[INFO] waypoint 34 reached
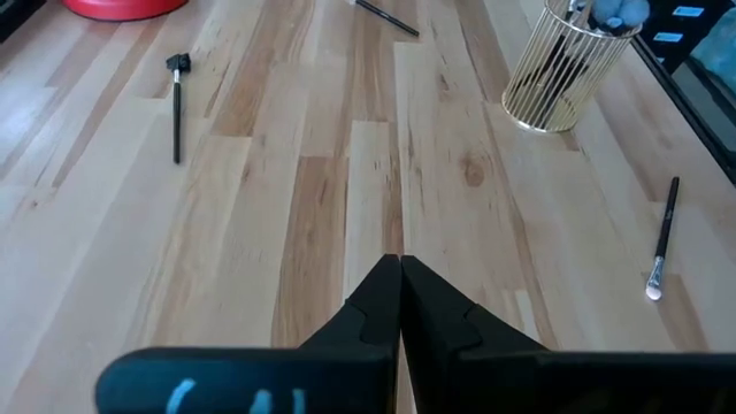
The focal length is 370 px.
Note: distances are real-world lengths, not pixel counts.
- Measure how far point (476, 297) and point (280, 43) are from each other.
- 348 mm
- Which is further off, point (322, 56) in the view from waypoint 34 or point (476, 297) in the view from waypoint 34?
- point (322, 56) in the view from waypoint 34
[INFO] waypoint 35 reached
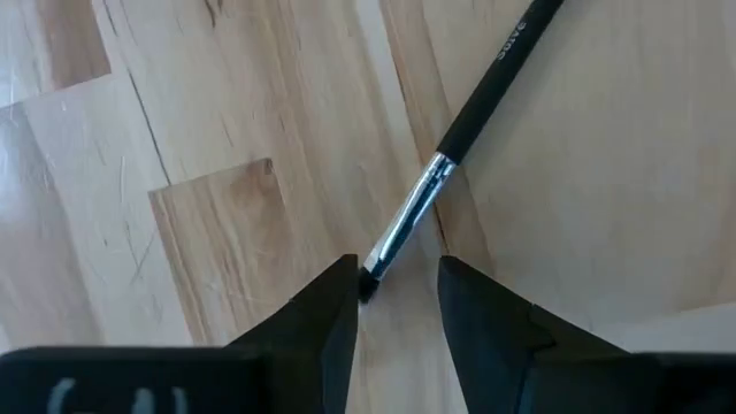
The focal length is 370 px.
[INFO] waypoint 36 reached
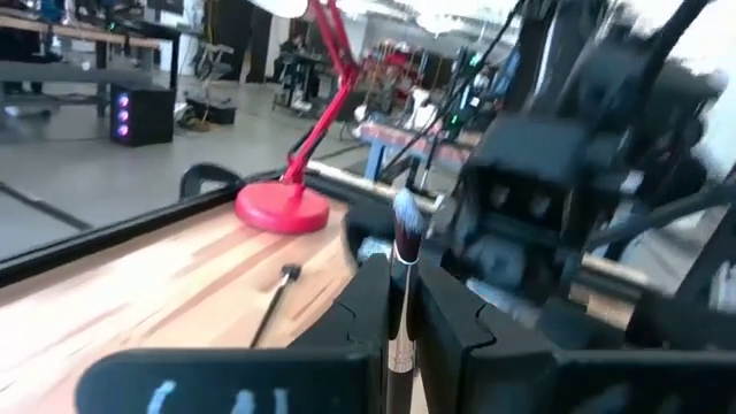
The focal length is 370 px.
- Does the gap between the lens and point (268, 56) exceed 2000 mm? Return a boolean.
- true
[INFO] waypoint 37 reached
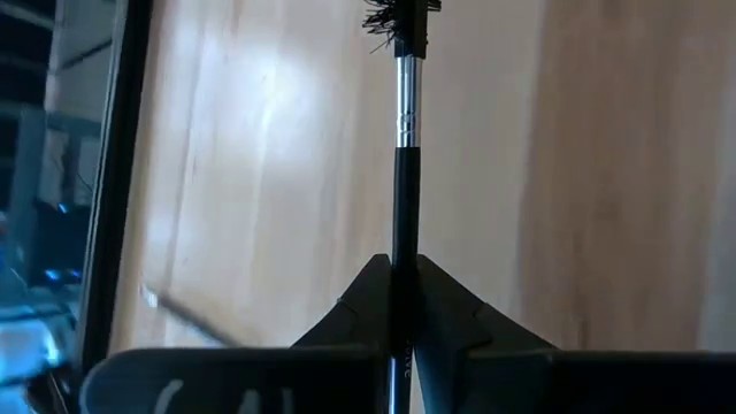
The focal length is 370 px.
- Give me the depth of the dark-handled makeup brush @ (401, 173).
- 89 mm
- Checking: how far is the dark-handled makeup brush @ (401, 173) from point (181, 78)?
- 245 mm
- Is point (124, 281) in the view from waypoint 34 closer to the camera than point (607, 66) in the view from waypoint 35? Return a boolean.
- false
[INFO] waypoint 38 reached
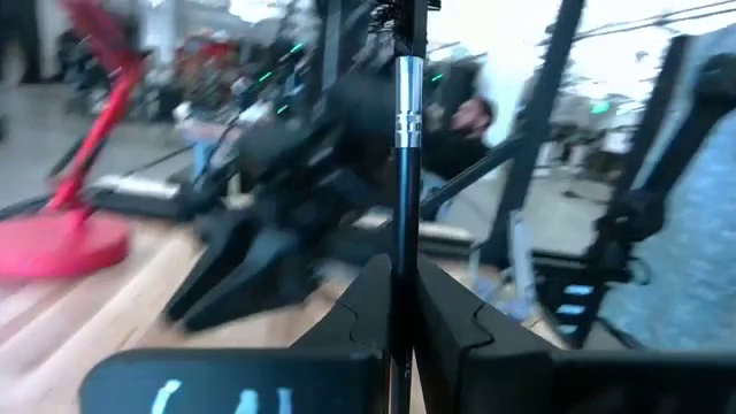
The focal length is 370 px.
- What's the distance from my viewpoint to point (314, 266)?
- 237 mm
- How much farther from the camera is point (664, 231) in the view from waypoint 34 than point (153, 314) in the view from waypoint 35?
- 179 mm
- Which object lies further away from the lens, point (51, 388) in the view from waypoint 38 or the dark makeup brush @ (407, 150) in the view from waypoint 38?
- point (51, 388) in the view from waypoint 38
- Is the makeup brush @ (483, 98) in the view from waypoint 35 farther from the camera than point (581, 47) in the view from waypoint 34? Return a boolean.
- false
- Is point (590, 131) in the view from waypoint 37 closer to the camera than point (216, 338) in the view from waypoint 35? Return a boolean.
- true
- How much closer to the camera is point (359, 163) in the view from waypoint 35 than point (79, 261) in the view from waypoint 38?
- 311 mm
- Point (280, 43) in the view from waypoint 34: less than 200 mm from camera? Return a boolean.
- false
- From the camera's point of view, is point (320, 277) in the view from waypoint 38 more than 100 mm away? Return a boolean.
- true
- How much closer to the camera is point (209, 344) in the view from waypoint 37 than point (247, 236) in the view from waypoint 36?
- 303 mm
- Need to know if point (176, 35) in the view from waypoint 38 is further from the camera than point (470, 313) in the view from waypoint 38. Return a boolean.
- true
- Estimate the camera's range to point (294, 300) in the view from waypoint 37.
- 170 mm
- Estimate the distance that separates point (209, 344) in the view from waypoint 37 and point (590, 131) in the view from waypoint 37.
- 212 mm
